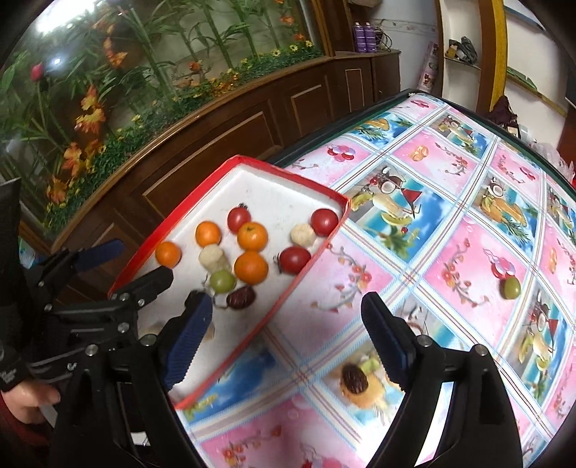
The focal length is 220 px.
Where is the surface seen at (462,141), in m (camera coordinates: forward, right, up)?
(0.305, 0.352, 0.191)

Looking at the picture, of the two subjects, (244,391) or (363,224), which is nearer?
(244,391)

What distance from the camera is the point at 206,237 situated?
0.255m

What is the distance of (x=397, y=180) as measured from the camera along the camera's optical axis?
0.282 metres

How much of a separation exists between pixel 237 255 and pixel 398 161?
275 mm

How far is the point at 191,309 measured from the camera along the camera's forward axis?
3.71 inches

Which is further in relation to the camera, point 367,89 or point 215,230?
point 367,89

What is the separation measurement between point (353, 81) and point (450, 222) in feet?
4.249

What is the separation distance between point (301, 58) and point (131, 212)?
116.0 centimetres

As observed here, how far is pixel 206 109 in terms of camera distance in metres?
0.774

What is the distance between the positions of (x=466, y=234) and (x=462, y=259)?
0.125 feet

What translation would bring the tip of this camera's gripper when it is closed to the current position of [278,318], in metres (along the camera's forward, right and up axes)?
(0.090, -0.009, -0.047)

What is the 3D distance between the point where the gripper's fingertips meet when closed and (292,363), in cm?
10.3

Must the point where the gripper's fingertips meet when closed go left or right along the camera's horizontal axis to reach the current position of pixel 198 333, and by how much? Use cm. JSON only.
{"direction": "left", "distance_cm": 4.2}

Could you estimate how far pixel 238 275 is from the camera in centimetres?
22.4

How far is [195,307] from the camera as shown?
0.096 m

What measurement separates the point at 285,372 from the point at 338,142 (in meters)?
0.349

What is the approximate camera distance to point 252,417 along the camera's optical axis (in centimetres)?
15.9

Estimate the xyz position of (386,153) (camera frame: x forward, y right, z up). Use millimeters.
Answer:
(313, 164, 136)

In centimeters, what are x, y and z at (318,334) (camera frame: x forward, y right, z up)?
(19.9, 3.2, -9.4)

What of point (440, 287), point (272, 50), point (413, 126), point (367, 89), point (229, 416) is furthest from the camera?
point (367, 89)

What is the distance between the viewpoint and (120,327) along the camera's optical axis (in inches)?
3.36

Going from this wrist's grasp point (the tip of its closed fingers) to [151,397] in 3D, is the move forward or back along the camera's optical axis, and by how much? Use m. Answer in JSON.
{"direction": "back", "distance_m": 0.085}

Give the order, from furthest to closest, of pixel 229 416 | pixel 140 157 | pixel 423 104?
pixel 140 157, pixel 423 104, pixel 229 416

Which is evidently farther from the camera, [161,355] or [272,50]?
[272,50]

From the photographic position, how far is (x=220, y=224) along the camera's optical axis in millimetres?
296

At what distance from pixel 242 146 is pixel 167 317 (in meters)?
0.945
